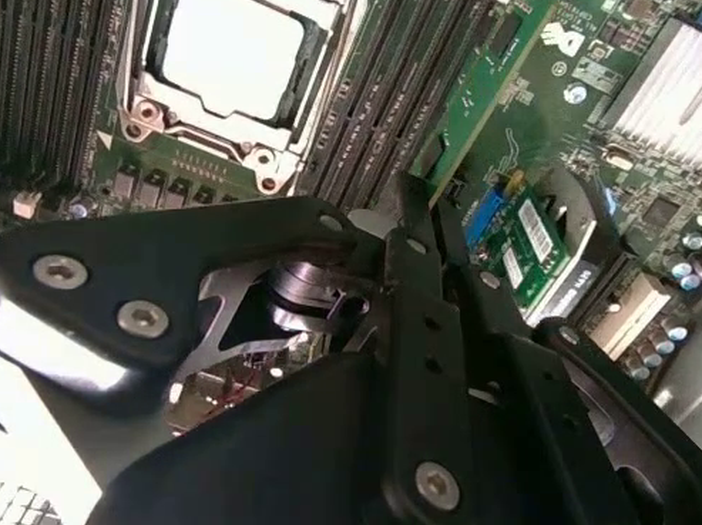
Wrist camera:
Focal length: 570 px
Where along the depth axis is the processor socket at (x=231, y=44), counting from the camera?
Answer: about 0.196 metres
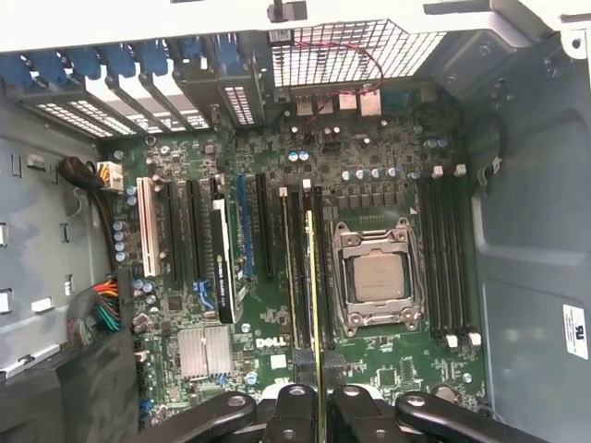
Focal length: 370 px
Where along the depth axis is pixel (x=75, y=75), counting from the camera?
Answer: about 0.217 metres
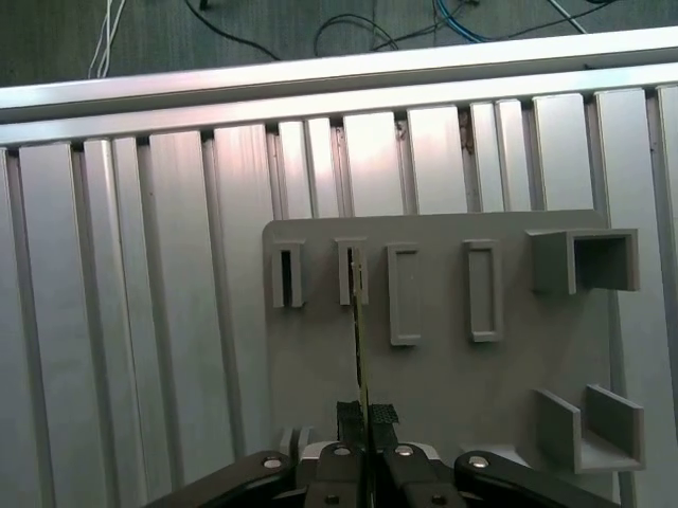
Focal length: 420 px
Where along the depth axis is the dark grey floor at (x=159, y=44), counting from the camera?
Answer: about 1.088 metres
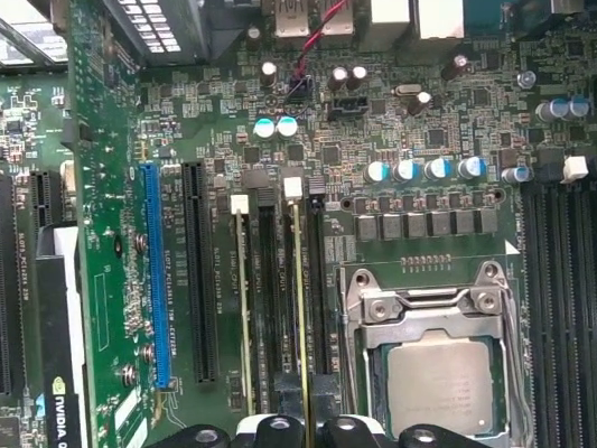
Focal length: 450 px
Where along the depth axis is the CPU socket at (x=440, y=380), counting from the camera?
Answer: about 0.186 metres
